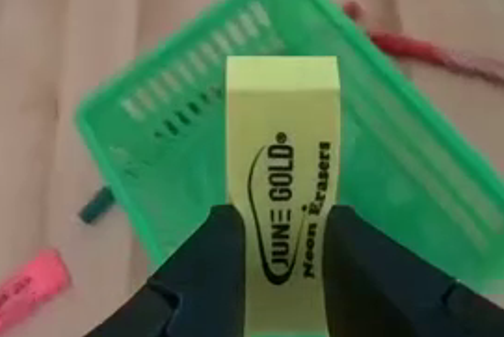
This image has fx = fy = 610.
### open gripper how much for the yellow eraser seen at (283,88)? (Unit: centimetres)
Approximately 1.8 centimetres

